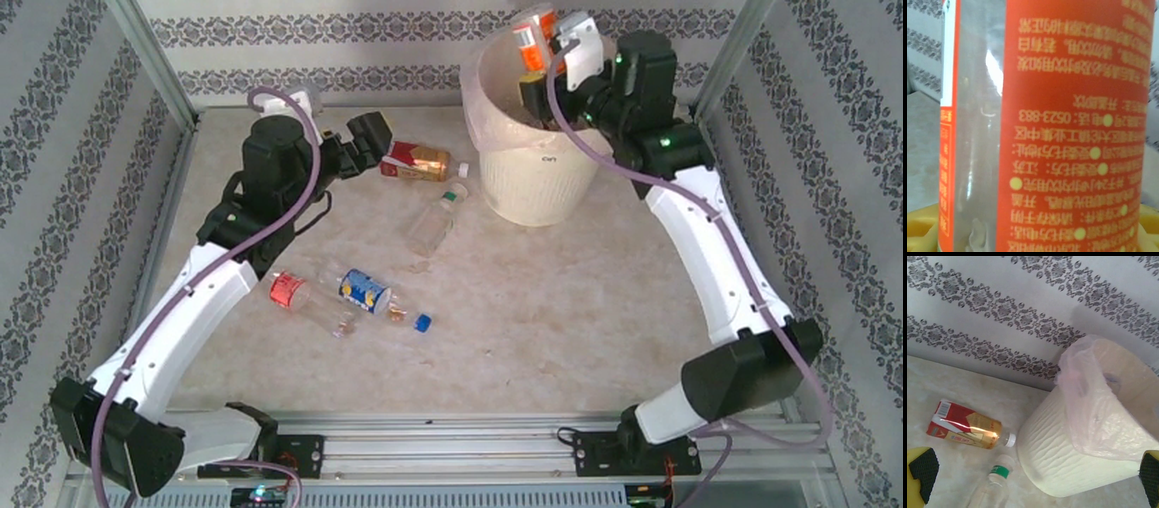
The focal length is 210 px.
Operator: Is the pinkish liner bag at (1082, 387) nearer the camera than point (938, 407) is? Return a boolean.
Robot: True
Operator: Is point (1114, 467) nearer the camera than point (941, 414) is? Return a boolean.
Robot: True
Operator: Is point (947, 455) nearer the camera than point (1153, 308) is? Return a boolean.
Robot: True
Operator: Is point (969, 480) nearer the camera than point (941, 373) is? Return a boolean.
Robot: True
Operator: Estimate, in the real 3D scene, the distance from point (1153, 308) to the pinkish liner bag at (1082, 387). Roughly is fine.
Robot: About 0.40 m.
